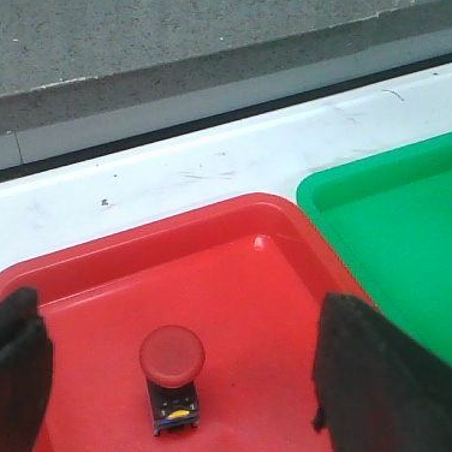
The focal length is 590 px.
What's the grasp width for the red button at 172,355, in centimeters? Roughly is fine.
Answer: 4 centimeters.
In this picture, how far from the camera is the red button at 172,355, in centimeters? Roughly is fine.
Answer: 34 centimeters.
